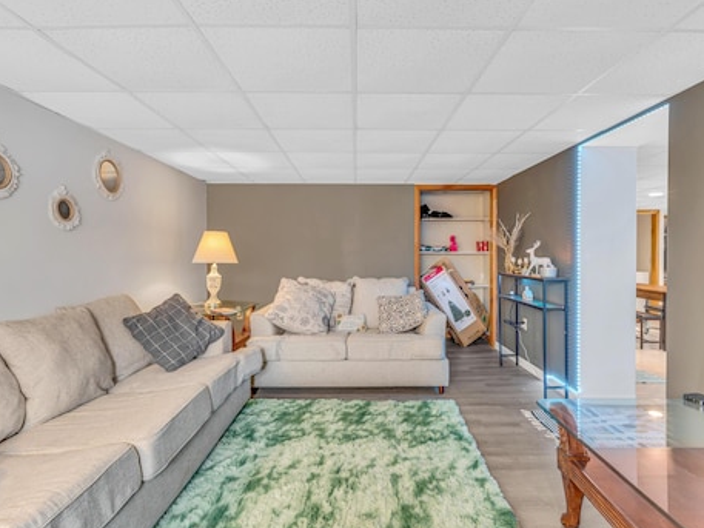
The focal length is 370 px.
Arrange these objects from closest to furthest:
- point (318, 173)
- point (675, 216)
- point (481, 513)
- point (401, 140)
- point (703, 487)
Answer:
point (703, 487)
point (481, 513)
point (675, 216)
point (401, 140)
point (318, 173)

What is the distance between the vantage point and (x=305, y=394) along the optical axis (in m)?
3.38

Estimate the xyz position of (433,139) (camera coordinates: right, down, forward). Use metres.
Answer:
(0.69, -1.04, 3.05)

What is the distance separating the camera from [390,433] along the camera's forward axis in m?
2.58

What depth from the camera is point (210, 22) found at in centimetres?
153

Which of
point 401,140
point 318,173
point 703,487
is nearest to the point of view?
point 703,487

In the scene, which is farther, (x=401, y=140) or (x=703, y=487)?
(x=401, y=140)

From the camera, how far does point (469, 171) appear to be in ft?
14.0

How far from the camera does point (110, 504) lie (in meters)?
1.46

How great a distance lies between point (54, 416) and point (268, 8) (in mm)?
2173

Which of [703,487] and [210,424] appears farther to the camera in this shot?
[210,424]

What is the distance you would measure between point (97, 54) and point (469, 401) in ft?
11.1

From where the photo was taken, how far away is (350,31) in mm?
1570

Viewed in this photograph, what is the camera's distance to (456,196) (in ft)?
17.9

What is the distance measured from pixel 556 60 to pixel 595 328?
7.97 feet

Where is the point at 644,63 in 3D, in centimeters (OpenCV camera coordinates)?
(148, -101, 179)

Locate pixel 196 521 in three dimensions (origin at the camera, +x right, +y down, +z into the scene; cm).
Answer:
(-73, 121, 180)

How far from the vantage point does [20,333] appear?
6.70 ft

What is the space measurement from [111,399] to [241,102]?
190 centimetres

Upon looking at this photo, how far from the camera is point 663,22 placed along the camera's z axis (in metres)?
1.46

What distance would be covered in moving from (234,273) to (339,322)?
6.60 ft

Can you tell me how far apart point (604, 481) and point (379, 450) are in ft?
4.12

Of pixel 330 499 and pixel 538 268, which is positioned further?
pixel 538 268
